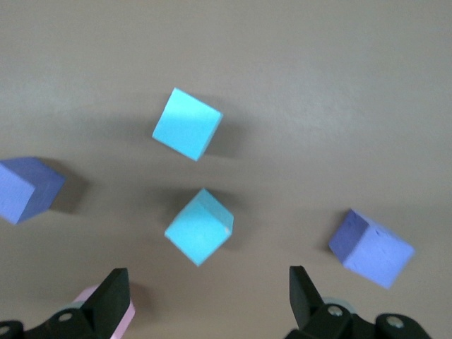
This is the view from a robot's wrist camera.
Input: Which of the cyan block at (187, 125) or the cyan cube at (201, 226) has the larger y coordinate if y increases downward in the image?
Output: the cyan cube
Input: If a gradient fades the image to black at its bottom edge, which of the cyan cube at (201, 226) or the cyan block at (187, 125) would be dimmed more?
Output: the cyan cube
